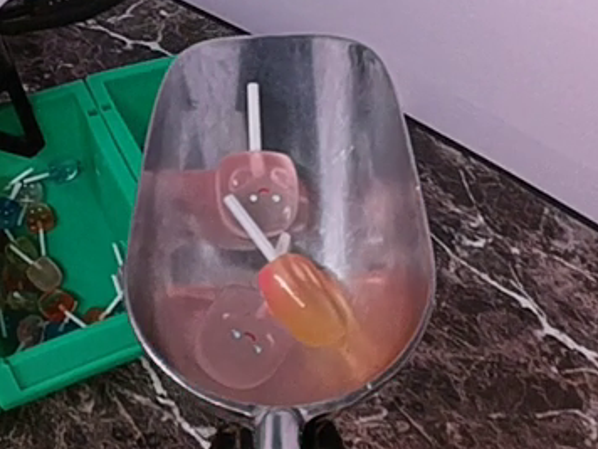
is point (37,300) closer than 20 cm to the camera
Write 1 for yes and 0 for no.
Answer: 0
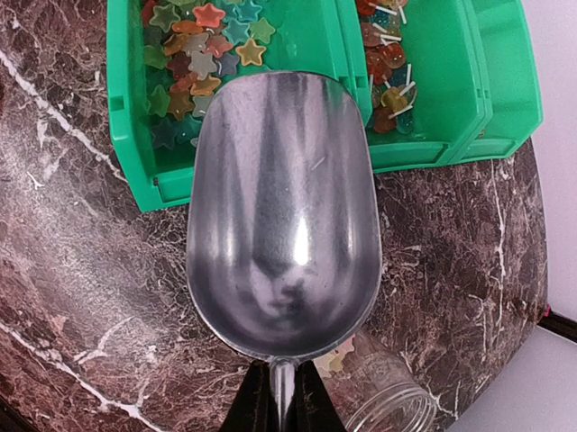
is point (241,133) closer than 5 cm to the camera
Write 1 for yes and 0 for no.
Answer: 0
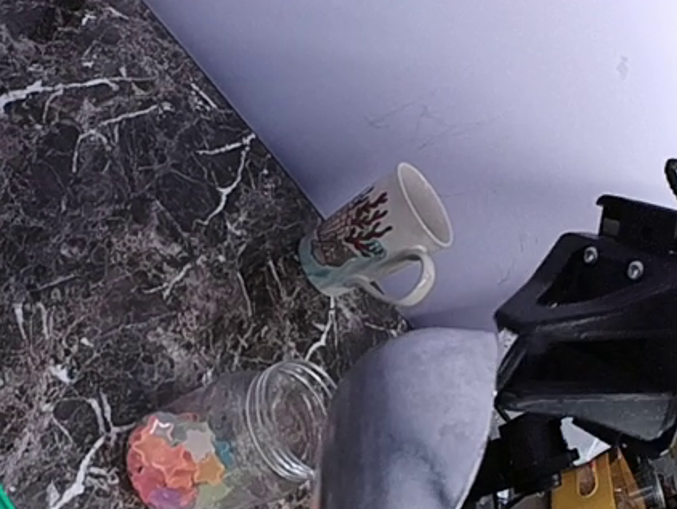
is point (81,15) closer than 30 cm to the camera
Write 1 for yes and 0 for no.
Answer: 0
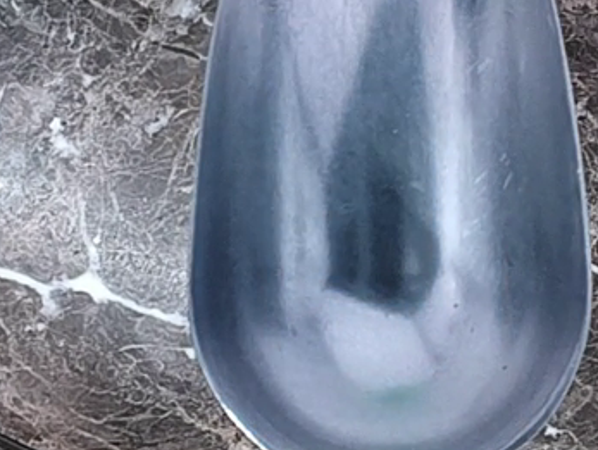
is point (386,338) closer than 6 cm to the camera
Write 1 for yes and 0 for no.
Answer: 0
